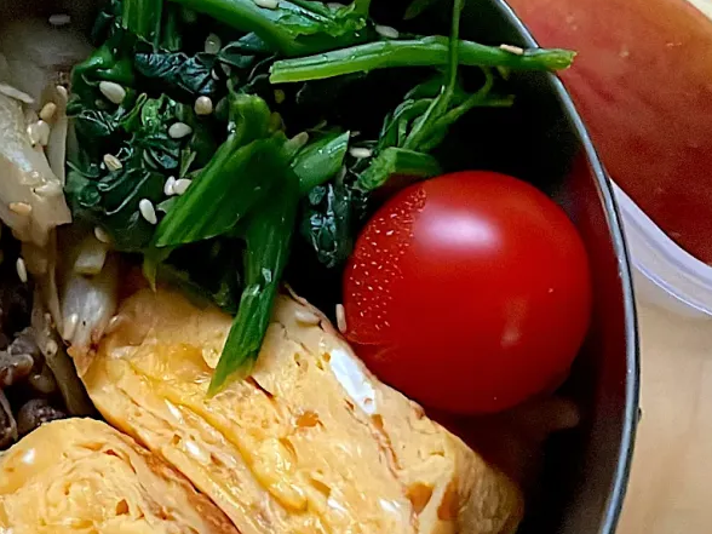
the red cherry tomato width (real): 2.8 cm
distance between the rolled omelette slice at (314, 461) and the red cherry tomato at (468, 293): 2.6 cm
